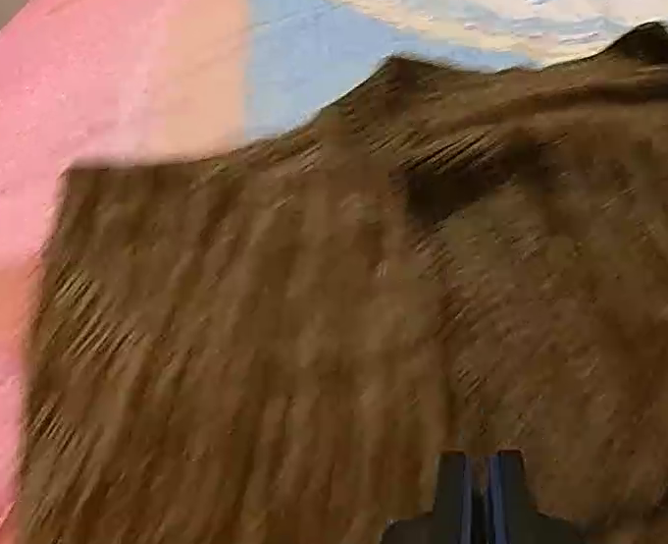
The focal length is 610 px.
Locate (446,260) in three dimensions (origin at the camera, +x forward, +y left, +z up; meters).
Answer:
(0.162, -0.031, 0.003)

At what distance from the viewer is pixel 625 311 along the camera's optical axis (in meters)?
0.133

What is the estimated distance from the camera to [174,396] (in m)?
0.152

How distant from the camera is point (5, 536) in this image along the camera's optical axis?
138mm

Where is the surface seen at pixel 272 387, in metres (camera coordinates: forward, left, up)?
(0.147, 0.016, -0.028)

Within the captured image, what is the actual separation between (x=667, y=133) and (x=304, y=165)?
0.123 metres

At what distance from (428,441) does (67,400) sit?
101 mm

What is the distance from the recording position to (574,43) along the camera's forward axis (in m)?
0.257

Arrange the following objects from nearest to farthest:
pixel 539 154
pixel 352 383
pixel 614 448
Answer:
pixel 614 448
pixel 352 383
pixel 539 154

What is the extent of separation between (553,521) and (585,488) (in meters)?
0.025

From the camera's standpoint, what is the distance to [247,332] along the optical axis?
162 mm

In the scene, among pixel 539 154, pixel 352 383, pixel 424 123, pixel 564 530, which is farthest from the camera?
pixel 424 123

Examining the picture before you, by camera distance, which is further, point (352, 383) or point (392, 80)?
point (392, 80)

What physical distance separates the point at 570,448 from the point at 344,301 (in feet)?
0.236

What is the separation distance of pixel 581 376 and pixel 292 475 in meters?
0.068

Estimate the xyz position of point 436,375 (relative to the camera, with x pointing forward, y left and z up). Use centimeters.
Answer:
(13.8, -2.3, -2.4)

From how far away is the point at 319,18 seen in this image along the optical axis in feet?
1.087

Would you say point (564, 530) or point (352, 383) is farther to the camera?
point (352, 383)

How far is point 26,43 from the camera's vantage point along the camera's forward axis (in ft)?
1.548

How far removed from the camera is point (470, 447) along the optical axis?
0.399 feet

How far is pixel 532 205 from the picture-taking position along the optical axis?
166mm

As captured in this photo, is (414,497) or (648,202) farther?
(648,202)

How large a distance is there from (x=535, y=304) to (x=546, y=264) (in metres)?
0.014
